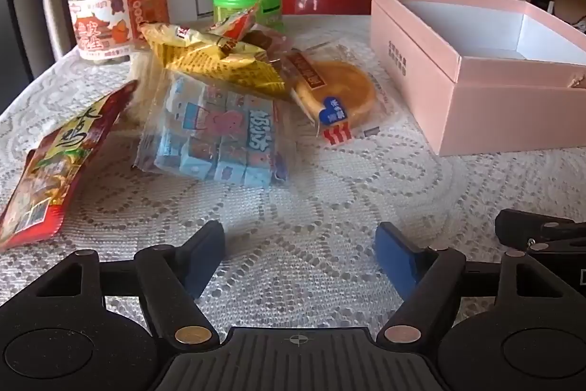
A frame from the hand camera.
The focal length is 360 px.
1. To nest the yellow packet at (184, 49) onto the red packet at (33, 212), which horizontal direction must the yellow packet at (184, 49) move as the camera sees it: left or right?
Left.
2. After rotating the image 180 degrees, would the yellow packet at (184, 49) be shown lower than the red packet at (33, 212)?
Yes.
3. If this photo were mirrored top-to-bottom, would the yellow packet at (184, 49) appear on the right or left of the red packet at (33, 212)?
Right.
